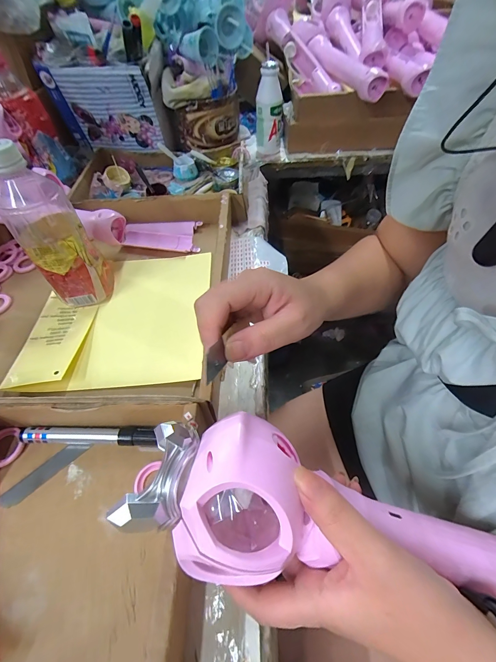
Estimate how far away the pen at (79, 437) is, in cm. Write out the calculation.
Edge pixels: (19, 433), (155, 436)
Physical span parallel to the image plane: about 13.2 cm
Span in pixels = sqrt((155 - 19)^2 + (436 - 433)^2) = 136 px
Focal length: about 300 px
Depth = focal length * physical span / span in pixels = 300 * 13.2 / 136 = 29.1 cm
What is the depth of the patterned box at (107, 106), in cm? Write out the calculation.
Edge pixels: (35, 63), (164, 143)
Physical span parallel to the image plane: about 26.8 cm
Span in pixels = sqrt((164 - 35)^2 + (143 - 63)^2) = 152 px
Depth = focal length * physical span / span in pixels = 300 * 26.8 / 152 = 52.9 cm
